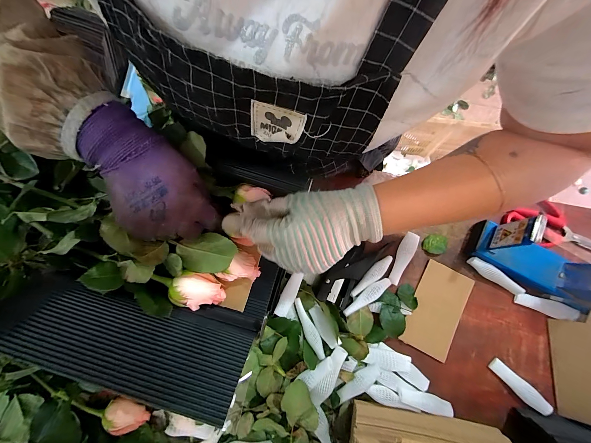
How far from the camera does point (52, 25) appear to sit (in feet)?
0.727

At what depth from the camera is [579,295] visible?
15.87 inches

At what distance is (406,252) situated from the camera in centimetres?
43.2

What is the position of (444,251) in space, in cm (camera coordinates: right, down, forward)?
(25.0, 5.0, 43.9)

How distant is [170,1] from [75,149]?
14.8 centimetres

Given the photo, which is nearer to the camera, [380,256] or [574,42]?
[574,42]

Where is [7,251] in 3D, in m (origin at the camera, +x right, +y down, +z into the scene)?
(-0.251, 0.026, 0.228)

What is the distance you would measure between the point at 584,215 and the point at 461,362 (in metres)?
0.350

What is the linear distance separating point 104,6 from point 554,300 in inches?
25.38

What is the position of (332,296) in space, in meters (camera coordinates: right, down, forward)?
(0.056, 0.115, 0.401)

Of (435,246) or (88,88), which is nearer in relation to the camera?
(88,88)

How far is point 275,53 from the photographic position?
0.166 meters

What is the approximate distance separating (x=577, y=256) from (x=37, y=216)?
2.367ft

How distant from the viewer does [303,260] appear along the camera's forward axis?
234mm

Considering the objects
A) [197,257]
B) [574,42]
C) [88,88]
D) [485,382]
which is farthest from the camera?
[485,382]

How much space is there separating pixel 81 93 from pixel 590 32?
1.124 feet

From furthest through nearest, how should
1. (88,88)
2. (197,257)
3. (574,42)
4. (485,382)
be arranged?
(485,382), (197,257), (88,88), (574,42)

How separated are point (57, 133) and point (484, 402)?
61.1 centimetres

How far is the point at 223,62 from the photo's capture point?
164 mm

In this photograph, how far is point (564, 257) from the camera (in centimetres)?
40.9

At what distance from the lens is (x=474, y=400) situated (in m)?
0.389

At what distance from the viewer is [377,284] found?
0.408m

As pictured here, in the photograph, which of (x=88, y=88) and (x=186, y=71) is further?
(x=88, y=88)
